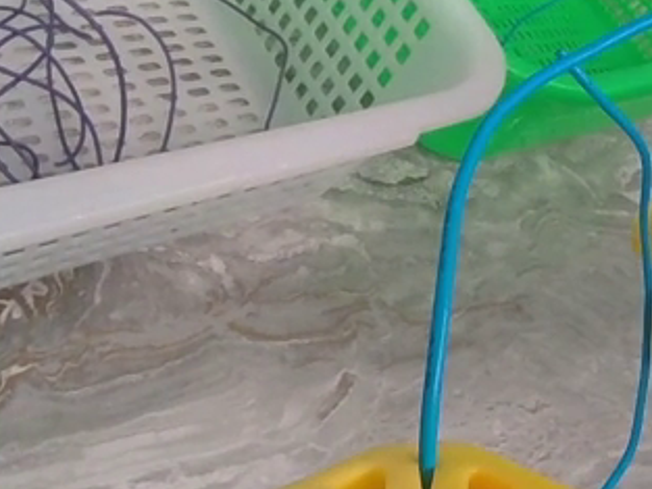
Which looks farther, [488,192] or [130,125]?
[488,192]

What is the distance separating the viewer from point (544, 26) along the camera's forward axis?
1.652ft

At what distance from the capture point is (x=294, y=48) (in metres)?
0.375

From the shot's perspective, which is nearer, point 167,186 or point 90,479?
point 167,186

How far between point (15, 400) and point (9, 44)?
158mm

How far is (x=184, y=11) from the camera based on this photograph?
403 mm

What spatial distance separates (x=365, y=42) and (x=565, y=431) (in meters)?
0.188

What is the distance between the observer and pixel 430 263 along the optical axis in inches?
14.72

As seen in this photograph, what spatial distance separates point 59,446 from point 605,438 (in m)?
0.220

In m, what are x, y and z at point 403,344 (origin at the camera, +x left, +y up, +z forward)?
(-0.033, -0.041, 0.346)

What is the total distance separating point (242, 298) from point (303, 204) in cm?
5.7

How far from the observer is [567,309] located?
385 millimetres

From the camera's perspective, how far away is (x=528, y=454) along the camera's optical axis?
0.334 meters

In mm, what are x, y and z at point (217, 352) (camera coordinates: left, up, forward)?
(40, -40, 317)

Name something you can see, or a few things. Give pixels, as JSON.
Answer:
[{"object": "thin blue cable", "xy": [455, 209]}]

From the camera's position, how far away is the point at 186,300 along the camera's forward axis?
32.6 cm

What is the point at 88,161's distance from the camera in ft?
1.109

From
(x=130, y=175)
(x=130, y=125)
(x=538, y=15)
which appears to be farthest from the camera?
(x=538, y=15)
